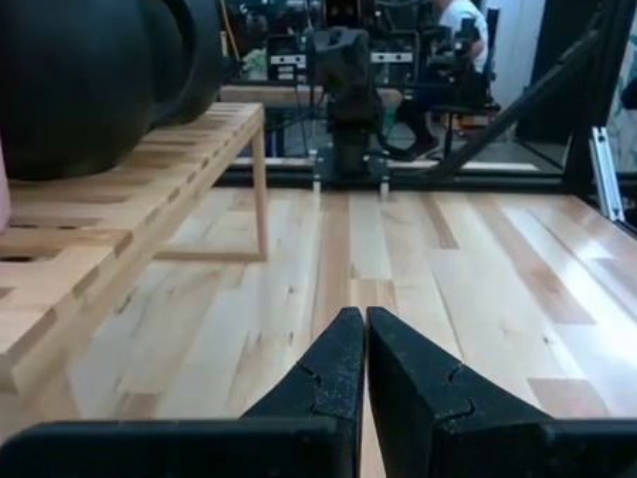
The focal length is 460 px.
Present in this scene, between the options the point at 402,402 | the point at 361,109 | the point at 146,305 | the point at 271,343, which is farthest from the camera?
the point at 361,109

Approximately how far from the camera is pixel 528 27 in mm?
4659

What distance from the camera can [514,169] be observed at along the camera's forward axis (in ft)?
2.76

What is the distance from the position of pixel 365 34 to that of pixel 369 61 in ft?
0.10

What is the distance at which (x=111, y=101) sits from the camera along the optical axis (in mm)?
220

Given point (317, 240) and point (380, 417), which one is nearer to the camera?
point (380, 417)

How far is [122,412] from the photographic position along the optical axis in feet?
1.03

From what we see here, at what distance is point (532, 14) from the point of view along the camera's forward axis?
4613 millimetres

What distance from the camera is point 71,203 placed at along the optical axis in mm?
198

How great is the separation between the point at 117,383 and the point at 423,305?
11.07 inches

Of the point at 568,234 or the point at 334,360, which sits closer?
the point at 334,360

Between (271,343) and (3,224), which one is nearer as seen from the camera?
(3,224)

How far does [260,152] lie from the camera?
485 millimetres

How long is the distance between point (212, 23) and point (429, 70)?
2589 millimetres

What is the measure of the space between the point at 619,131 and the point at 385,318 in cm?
435.0

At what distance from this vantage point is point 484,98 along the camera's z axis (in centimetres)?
293.7

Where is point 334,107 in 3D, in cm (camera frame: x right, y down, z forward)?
(2.4, -19.8, 69.1)

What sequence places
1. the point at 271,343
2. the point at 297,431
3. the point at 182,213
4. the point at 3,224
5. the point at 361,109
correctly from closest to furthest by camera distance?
the point at 297,431, the point at 3,224, the point at 182,213, the point at 271,343, the point at 361,109

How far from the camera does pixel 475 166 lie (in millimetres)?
849

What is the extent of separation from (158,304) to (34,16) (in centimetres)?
30.5

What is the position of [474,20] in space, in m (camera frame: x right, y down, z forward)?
(0.836, -1.169, 2.455)

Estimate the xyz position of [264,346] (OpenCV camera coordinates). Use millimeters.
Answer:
(-45, 91, 387)

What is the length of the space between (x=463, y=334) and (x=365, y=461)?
0.17 meters
